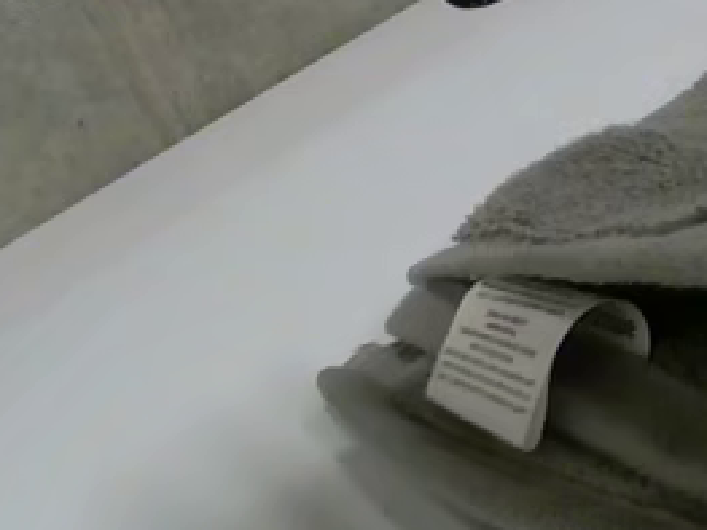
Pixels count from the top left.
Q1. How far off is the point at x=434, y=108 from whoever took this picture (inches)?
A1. 20.0

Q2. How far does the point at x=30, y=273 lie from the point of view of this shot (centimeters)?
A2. 55.1

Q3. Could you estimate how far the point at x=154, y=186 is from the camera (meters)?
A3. 0.594

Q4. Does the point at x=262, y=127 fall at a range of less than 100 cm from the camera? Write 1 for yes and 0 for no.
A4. 1

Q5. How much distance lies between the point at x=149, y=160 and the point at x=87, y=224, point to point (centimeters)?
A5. 7.8

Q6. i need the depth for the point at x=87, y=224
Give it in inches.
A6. 23.1

